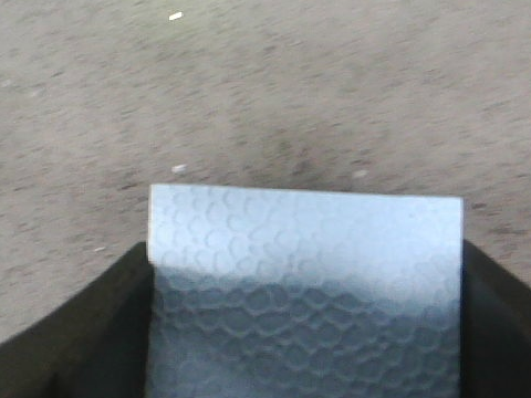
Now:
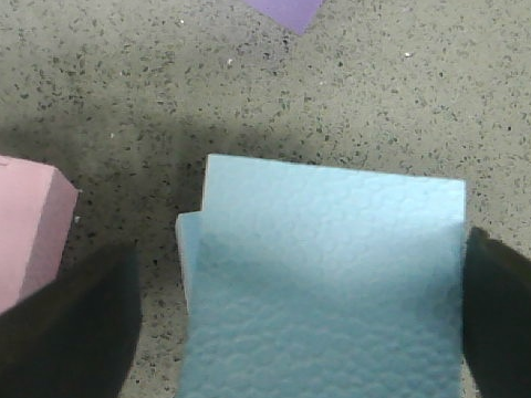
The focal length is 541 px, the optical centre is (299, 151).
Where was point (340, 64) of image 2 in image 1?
out of view
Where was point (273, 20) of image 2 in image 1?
out of view
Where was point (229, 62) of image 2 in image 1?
out of view
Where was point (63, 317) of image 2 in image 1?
on the gripper
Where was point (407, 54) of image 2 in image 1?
out of view
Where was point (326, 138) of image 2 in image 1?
out of view
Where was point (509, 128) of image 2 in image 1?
out of view
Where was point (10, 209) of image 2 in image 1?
out of view
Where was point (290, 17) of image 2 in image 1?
out of view
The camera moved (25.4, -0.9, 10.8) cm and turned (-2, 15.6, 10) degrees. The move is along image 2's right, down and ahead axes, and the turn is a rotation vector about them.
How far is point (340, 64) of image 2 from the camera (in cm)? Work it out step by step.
Same point in image 1: out of view, so can't triangulate
Depth by eye: about 27.1 cm
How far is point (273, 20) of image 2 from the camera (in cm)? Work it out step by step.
Same point in image 1: out of view, so can't triangulate
Depth by eye: about 26.7 cm
